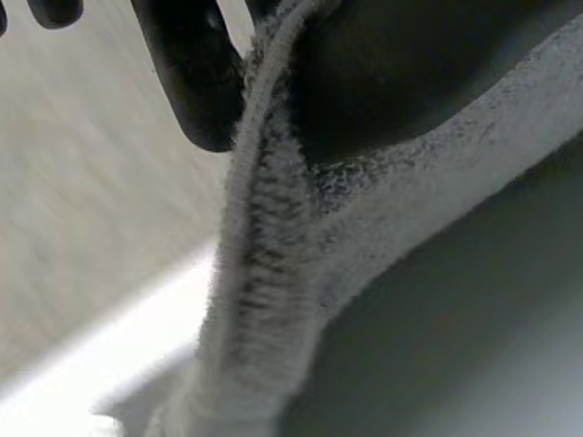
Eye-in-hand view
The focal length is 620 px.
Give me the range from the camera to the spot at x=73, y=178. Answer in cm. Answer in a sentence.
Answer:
In this image, the depth of the spot at x=73, y=178 is roughly 64.8 cm.
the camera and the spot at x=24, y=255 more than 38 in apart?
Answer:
No
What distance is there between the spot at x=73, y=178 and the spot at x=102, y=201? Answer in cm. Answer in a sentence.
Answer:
A string stretched from the spot at x=73, y=178 to the spot at x=102, y=201 would measure 4.1 cm.
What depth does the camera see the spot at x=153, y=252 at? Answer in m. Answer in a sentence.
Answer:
Looking through the camera, the spot at x=153, y=252 is about 0.693 m away.
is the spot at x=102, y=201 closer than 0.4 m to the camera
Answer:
No
